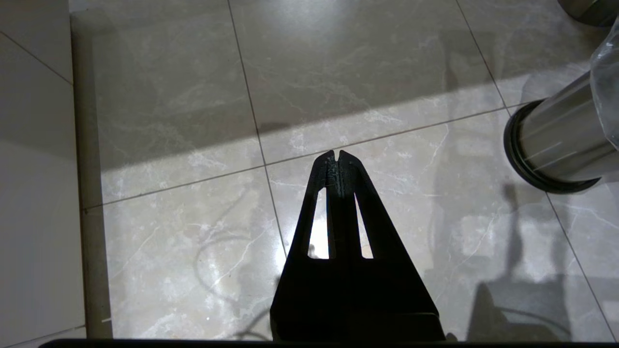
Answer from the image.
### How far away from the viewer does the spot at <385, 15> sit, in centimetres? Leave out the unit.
87.6

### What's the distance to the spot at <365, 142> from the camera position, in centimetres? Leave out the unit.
76.3

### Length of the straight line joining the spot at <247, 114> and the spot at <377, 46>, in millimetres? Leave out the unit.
392

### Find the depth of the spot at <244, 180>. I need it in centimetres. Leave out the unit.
73.1

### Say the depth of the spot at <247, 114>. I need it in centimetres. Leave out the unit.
78.2

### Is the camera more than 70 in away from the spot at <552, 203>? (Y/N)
N

